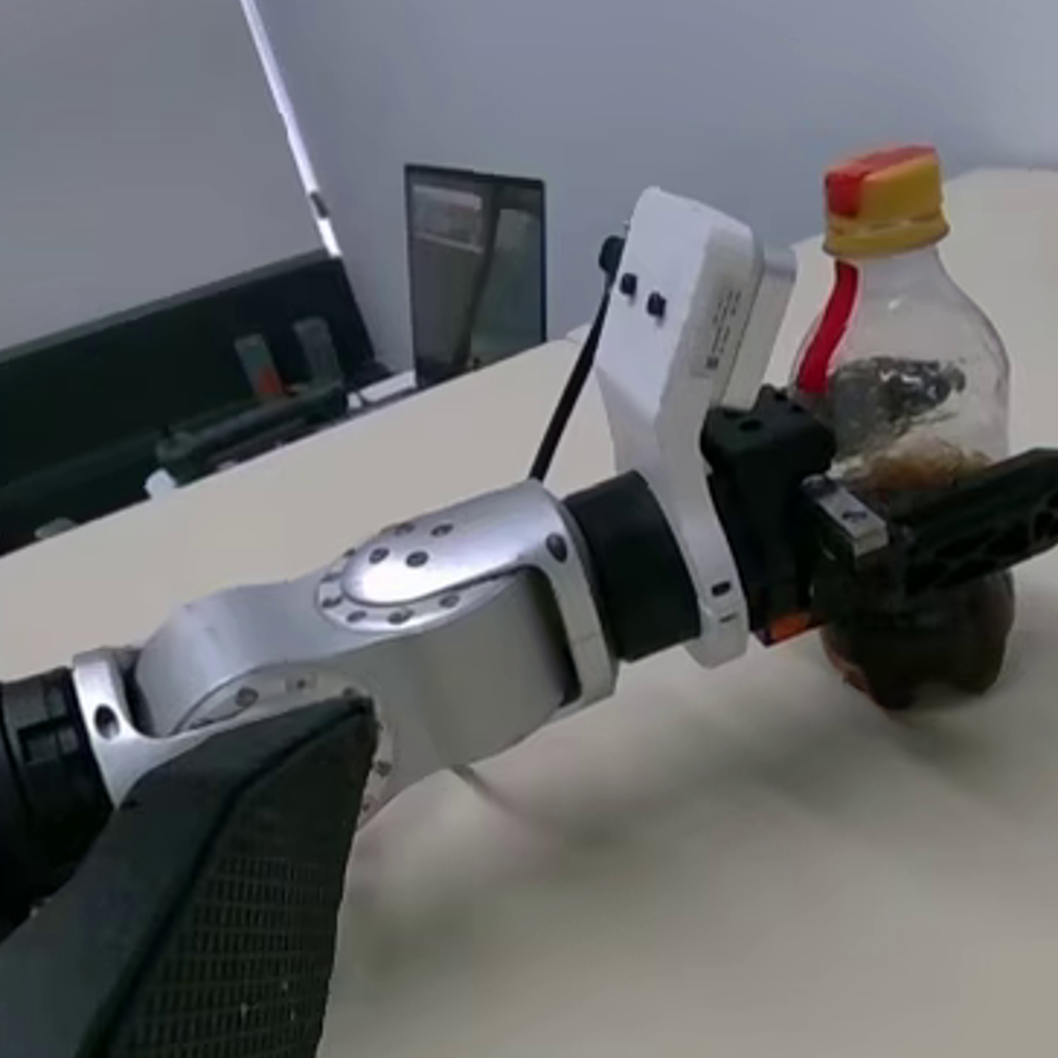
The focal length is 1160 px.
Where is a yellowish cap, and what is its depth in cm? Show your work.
Pixel: (882, 190)
Opposite edges: (825, 207), (941, 195)
Size in pixels = sqrt((941 - 825)**2 + (207 - 195)**2) = 117 px
Physical size ~ 2.8 cm
Distance from the camera = focal length * physical size / size in pixels = 1160 * 2.8 / 117 = 27.8 cm
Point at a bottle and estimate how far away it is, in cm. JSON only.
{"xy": [902, 364], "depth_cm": 29.8}
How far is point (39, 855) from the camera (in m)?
0.261
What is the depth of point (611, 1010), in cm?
28.2
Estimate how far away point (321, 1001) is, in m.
0.089
